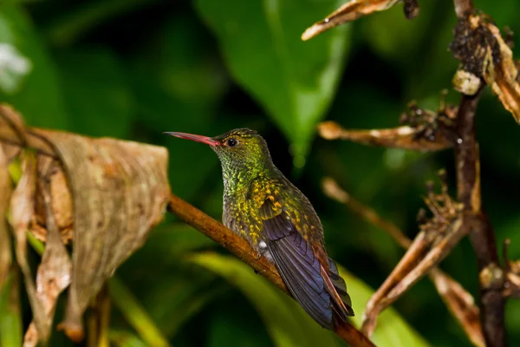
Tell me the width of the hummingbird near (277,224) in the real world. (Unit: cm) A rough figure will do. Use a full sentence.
For the hummingbird near (277,224), the width is 3 centimeters.
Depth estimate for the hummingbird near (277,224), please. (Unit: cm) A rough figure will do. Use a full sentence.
The estimated depth of the hummingbird near (277,224) from the camera is 45 centimeters.
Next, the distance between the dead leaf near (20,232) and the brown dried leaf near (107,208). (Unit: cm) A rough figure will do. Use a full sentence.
The actual distance between the dead leaf near (20,232) and the brown dried leaf near (107,208) is close to 3 centimeters.
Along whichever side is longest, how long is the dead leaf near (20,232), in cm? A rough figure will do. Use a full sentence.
The longest visible dimension of the dead leaf near (20,232) is 6 centimeters.
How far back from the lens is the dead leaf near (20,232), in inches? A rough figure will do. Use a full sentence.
The dead leaf near (20,232) has a depth from the camera of 13 inches.
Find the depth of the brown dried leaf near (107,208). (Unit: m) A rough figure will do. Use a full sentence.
From the viewpoint of this photo, the brown dried leaf near (107,208) is 0.34 meters away.
